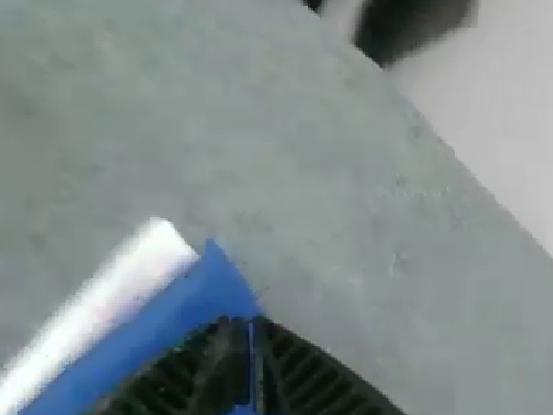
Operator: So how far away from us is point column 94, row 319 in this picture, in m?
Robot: The depth is 0.316 meters.
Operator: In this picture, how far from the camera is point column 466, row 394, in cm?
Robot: It's 46.4 centimeters away.
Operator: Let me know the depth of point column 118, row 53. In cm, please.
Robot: Around 36.4 centimeters.
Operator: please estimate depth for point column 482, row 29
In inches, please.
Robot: Approximately 39.6 inches.
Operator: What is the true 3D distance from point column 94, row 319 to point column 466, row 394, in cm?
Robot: Straight line: 28.6 centimeters.
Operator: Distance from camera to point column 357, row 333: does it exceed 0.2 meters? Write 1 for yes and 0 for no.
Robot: 1
